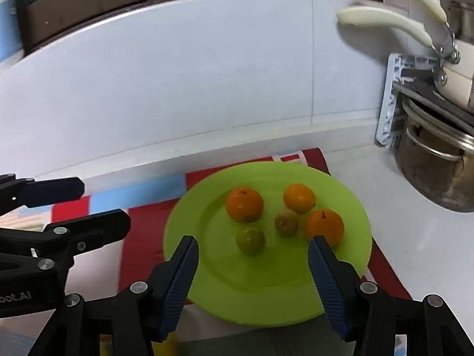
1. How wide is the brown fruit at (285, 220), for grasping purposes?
26 mm
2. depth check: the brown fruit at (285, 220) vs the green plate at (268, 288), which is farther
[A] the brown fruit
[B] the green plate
A
